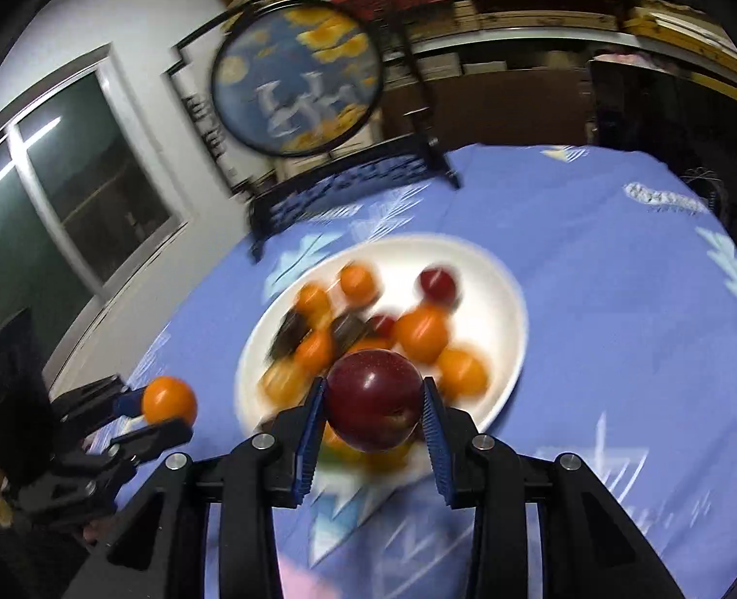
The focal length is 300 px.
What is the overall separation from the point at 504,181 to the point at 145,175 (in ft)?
4.867

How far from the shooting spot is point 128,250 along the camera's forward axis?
103.6cm

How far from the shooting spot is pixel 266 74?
1.245ft

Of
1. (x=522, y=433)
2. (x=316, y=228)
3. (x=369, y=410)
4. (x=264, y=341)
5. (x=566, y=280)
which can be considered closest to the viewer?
(x=369, y=410)

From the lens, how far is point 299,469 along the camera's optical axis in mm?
69

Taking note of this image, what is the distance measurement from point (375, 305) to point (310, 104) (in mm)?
372

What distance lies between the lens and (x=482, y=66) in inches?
32.85

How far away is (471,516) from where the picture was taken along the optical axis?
144mm

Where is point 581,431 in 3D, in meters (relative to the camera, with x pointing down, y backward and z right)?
(0.088, -0.151, 0.145)

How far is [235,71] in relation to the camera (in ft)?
1.198

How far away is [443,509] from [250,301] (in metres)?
0.372

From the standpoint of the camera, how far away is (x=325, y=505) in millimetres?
179

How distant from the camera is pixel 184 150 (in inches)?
43.42

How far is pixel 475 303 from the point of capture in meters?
0.252

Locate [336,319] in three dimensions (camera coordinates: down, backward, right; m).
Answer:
(0.016, -0.233, -0.025)

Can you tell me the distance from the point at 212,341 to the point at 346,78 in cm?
46.5

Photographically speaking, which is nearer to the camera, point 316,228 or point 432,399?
point 432,399

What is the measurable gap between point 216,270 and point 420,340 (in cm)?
50.8

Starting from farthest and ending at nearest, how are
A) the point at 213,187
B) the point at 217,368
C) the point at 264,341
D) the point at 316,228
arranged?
1. the point at 213,187
2. the point at 316,228
3. the point at 217,368
4. the point at 264,341

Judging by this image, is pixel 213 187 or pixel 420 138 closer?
pixel 420 138

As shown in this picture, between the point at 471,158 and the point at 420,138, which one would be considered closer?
the point at 420,138

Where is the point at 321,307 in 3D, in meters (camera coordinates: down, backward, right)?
(0.008, -0.299, -0.047)

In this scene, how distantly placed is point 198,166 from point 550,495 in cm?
159.6
